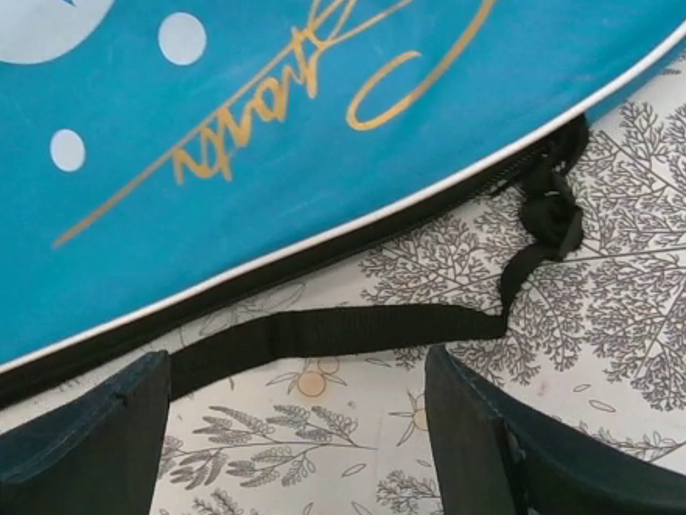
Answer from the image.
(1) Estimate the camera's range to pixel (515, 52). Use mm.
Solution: 208mm.
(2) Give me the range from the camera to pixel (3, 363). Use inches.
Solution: 9.8in.
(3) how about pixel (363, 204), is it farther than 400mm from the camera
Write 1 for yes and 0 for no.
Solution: 0
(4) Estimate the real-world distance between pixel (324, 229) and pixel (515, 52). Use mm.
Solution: 86mm.
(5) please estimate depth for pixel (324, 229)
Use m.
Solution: 0.219m.
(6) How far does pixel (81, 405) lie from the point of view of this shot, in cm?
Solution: 10.1cm.
